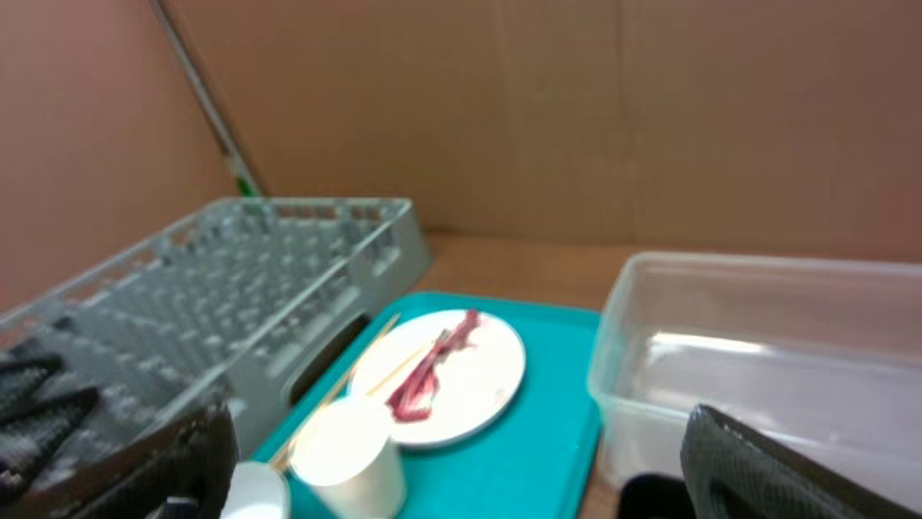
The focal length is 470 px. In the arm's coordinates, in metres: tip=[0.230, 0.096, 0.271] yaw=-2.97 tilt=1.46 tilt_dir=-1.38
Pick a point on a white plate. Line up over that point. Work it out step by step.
White plate: pixel (481, 369)
Spot straight below the gripper: below the image
Offset right in the image ~ -0.034 m
Offset up in the image ~ 0.302 m
Image right, in the arm's axes = (cos(yaw), sin(yaw)) = (cos(-2.97), sin(-2.97)) = (-0.985, -0.171)
Image up, in the arm's axes = (-sin(yaw), cos(yaw)) = (0.171, -0.985)
Move = offset right * image right + offset up * image up = -0.034 * (-0.985, -0.171) + 0.302 * (0.171, -0.985) = (0.085, -0.292) m
Target = tip + move = (0.230, 0.096) + (0.085, -0.292) = (0.315, -0.196) m
Distance to move = sqrt(0.085**2 + (-0.292)**2) = 0.304 m
Lined up already (within 0.02 m)? 0.304 >= 0.02, so no
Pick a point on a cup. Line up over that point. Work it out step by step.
Cup: pixel (343, 460)
Spot straight below the gripper: below the image
Offset right in the image ~ -0.130 m
Offset up in the image ~ 0.154 m
Image right, in the arm's axes = (cos(yaw), sin(yaw)) = (cos(-2.97), sin(-2.97)) = (-0.985, -0.171)
Image up, in the arm's axes = (-sin(yaw), cos(yaw)) = (0.171, -0.985)
Move = offset right * image right + offset up * image up = -0.130 * (-0.985, -0.171) + 0.154 * (0.171, -0.985) = (0.154, -0.129) m
Target = tip + move = (0.230, 0.096) + (0.154, -0.129) = (0.384, -0.033) m
Distance to move = sqrt(0.154**2 + (-0.129)**2) = 0.201 m
Lined up already (within 0.02 m)? 0.201 >= 0.02, so no
